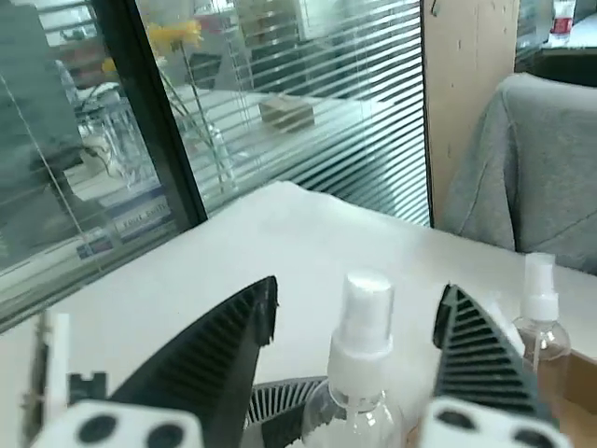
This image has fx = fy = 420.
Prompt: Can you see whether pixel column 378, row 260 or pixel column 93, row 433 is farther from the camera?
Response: Farther: pixel column 378, row 260

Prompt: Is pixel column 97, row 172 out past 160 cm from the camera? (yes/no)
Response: no

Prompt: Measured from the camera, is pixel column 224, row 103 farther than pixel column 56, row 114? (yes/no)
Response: yes

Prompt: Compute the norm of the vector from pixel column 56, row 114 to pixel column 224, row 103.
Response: That's roughly 31 cm.

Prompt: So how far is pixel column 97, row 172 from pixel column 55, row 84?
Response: Just about 15 cm.

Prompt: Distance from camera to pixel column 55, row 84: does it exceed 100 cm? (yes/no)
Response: no

